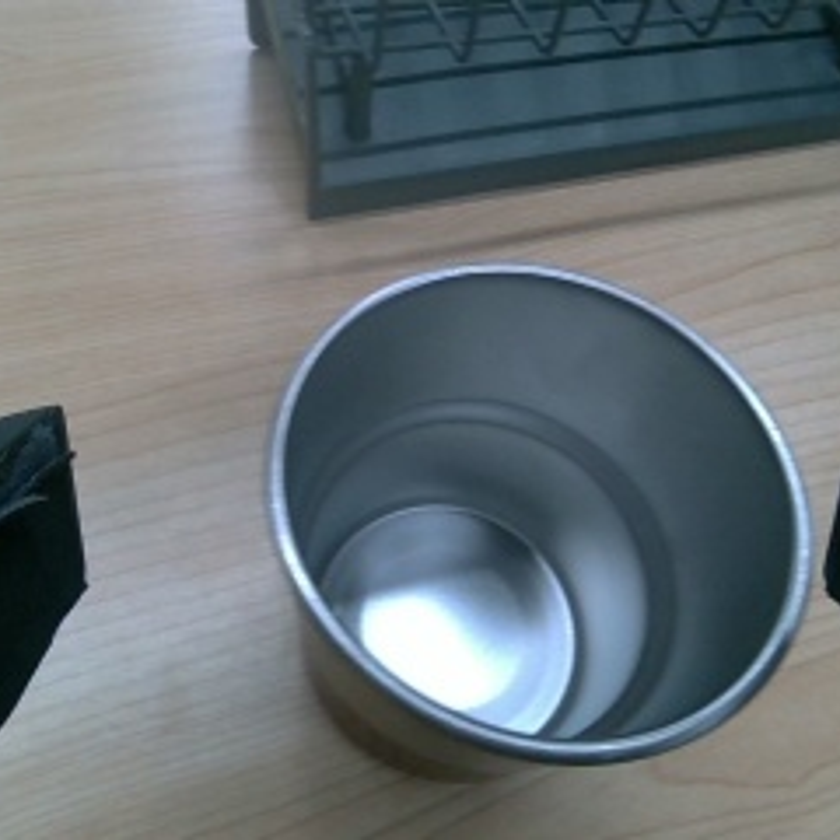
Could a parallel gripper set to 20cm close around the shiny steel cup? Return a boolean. true
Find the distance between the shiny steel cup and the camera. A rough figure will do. 18cm
